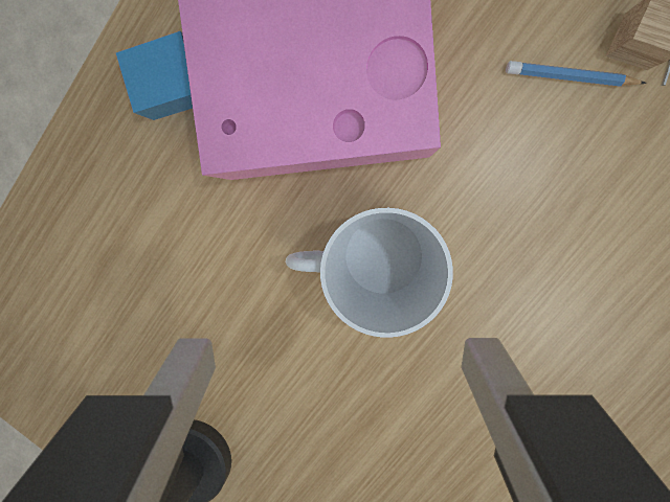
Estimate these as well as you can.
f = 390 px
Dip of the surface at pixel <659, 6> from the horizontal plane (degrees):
0
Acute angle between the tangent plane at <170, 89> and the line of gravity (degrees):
90
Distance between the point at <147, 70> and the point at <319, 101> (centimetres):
17.0
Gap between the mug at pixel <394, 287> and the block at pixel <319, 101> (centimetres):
4.2
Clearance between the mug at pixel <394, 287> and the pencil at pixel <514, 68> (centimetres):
15.5
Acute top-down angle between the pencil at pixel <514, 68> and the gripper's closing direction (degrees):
9
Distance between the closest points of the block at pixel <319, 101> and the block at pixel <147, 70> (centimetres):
0.9
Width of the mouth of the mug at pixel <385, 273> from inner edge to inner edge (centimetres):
9.0
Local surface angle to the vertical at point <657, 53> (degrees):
1
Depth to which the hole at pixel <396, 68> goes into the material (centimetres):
0.5
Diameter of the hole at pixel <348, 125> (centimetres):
2.5
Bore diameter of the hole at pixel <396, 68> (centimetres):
4.7
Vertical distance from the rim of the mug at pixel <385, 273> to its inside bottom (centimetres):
9.4
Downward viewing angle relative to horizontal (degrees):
81
